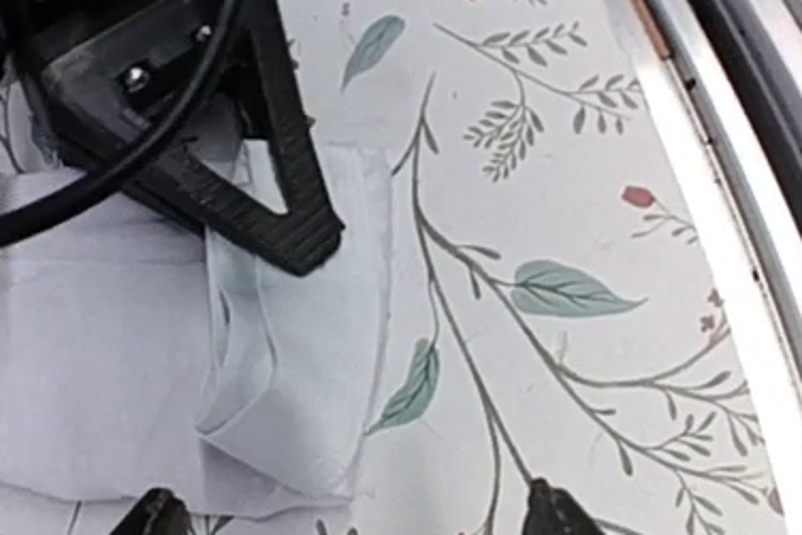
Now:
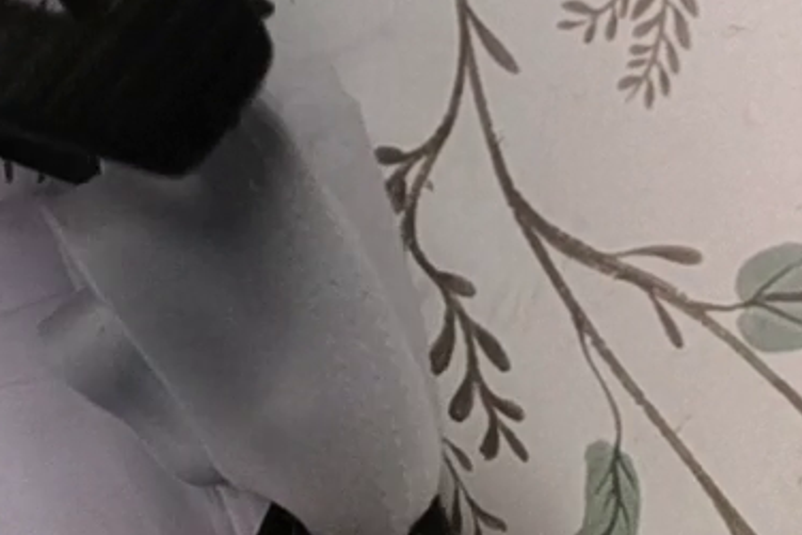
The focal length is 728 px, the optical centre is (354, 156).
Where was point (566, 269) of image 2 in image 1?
[431, 248]
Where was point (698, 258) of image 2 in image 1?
[498, 257]
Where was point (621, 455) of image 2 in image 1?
[434, 349]
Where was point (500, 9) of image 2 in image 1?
[439, 123]
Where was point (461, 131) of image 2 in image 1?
[402, 173]
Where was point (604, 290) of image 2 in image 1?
[447, 262]
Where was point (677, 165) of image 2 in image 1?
[500, 211]
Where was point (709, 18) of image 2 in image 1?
[538, 148]
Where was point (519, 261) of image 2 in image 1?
[410, 239]
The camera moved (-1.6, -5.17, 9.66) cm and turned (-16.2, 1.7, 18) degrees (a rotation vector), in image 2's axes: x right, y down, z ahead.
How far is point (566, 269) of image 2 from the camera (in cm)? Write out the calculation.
Same point in image 1: (431, 248)
Lens distortion: small
Without the rotation = (431, 248) rotated by (16.2, -1.7, -18) degrees = (402, 19)
Shift in y = 19 - 269 = -250 px
Pixels from centre = 19 - 156 = -137 px
Depth = (focal length · move down - pixels from centre · move ahead) / shift = (728 · (-5.17) - (-137) · 9.66) / (-250) = (-3763.76 - (-1323.42)) / (-250) = -2440.34 / (-250) = 9.8 cm
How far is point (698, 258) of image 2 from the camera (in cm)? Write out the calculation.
Same point in image 1: (498, 257)
Lens distortion: too large to triangulate
Depth by eye ≈ 9.0 cm
